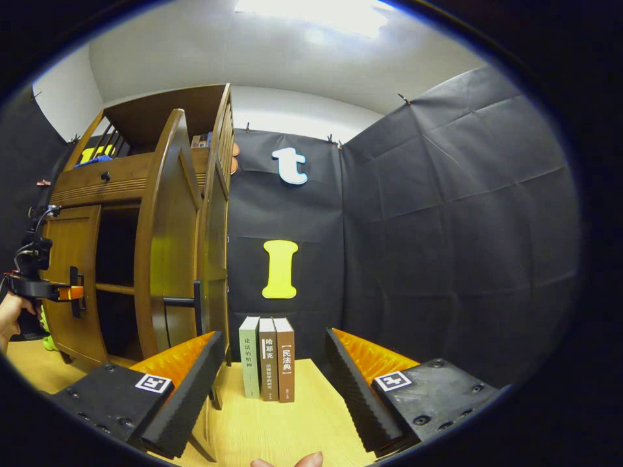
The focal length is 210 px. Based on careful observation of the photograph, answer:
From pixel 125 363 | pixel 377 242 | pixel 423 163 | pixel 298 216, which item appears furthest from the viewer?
pixel 298 216

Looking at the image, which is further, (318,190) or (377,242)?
(318,190)

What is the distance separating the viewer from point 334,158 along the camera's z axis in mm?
1302

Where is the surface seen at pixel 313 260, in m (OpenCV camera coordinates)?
(0.010, 0.155, 1.055)

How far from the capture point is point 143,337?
9.0cm

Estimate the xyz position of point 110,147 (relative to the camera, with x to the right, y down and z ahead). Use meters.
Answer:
(-0.909, -0.487, 0.549)

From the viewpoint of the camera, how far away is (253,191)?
1.042 m

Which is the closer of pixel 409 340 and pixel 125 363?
pixel 125 363

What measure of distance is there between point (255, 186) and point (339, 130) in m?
1.280

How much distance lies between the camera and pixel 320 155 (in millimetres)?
1271

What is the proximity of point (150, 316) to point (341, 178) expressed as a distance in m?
1.284

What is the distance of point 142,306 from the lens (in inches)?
3.75

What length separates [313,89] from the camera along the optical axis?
190.7cm

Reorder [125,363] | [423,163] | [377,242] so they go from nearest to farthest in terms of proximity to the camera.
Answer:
[125,363]
[423,163]
[377,242]

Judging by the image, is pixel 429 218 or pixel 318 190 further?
pixel 318 190

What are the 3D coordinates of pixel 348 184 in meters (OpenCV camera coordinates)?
(0.229, -0.326, 1.197)

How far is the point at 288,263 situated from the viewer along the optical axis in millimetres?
1014

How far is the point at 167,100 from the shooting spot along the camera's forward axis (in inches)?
20.58

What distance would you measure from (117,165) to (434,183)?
107.9 centimetres

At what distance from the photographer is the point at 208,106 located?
24.89 inches

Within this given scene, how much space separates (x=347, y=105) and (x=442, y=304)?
2.509 m

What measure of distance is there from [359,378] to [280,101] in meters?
2.320

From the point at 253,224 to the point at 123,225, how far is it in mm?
612
